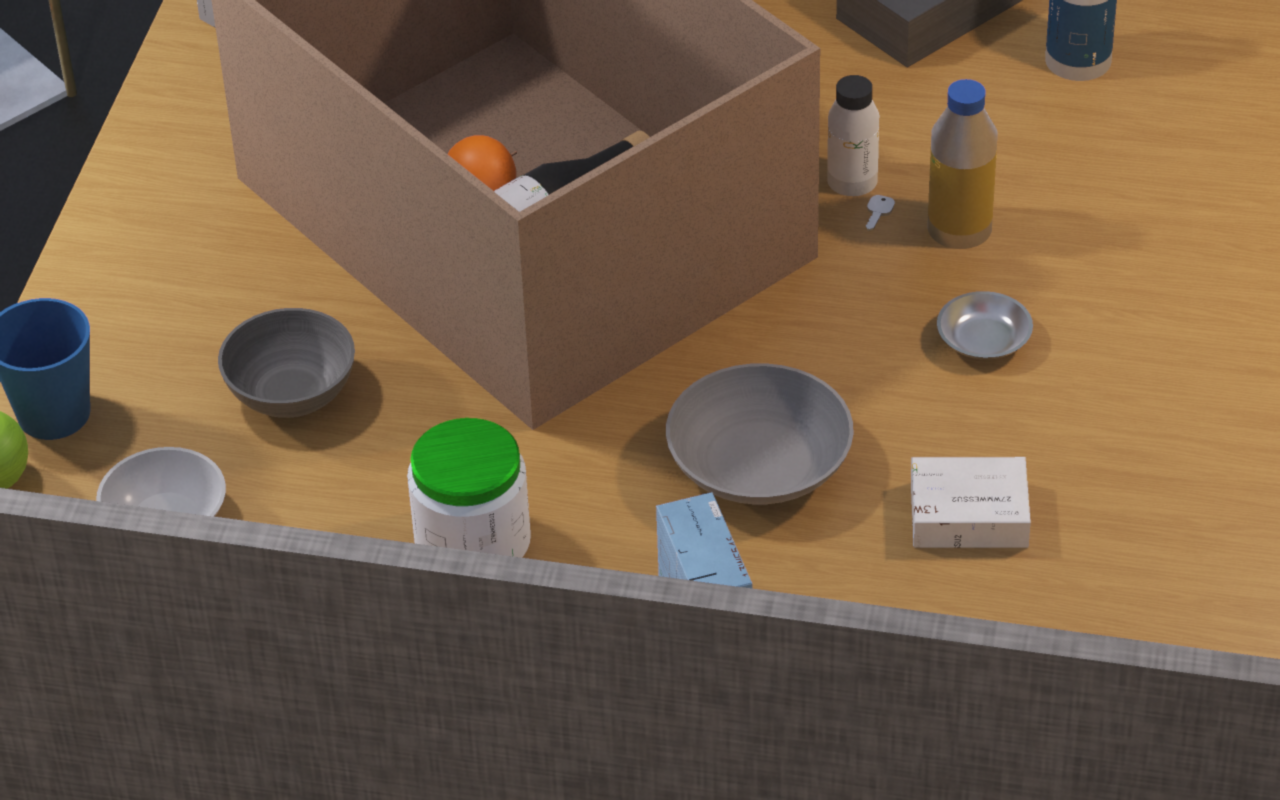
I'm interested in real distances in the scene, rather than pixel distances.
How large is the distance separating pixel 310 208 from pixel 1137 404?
0.692 metres

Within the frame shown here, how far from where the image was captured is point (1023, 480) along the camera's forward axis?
2586 millimetres

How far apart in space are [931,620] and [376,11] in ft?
3.476

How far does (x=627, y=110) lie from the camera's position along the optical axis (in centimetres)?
292.8

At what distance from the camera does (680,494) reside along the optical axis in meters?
2.625

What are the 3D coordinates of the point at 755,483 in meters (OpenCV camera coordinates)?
(0.089, 0.064, 2.626)

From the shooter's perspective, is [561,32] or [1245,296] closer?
[1245,296]

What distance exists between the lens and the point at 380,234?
8.946ft

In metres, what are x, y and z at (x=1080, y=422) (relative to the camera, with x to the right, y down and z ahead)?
(0.343, 0.018, 2.668)

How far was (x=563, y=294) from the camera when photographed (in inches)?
102.72

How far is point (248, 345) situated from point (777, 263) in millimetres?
431

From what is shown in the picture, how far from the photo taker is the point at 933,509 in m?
2.567

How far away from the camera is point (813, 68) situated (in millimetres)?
2664

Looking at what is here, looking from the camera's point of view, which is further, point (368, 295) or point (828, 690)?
point (368, 295)

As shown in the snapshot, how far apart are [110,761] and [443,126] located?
843mm

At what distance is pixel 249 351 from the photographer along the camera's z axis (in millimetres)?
2721

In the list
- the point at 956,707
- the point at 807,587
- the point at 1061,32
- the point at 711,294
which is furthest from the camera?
the point at 1061,32
